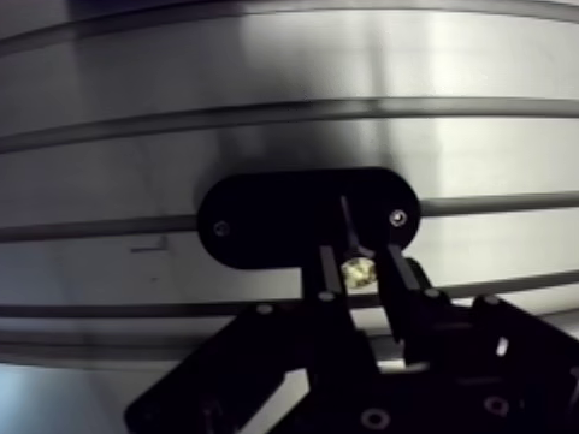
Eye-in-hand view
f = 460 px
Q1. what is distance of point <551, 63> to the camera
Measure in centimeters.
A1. About 19 cm

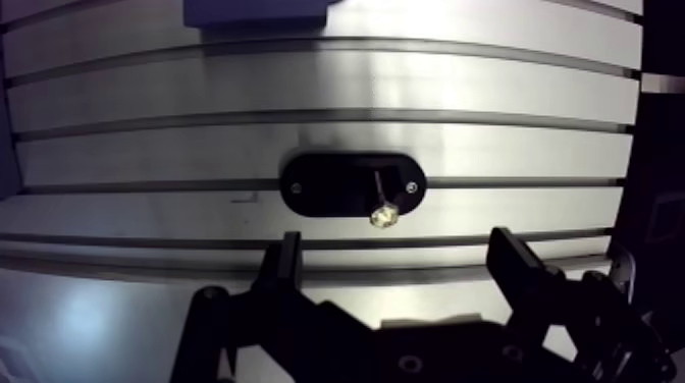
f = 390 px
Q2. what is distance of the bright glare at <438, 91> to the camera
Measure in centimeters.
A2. About 26 cm

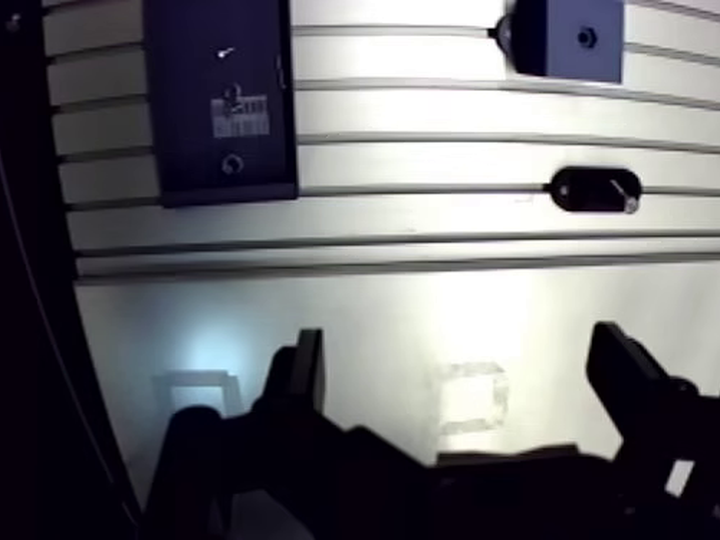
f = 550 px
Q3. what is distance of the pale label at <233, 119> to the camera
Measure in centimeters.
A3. About 47 cm

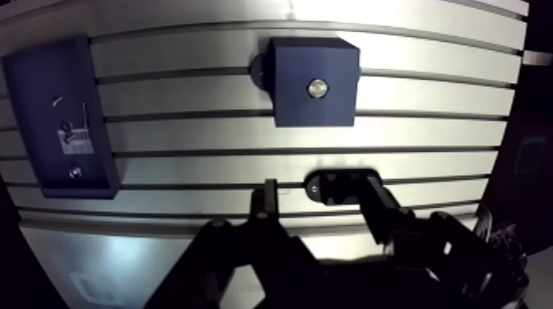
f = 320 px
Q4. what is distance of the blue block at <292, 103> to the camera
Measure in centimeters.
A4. About 28 cm

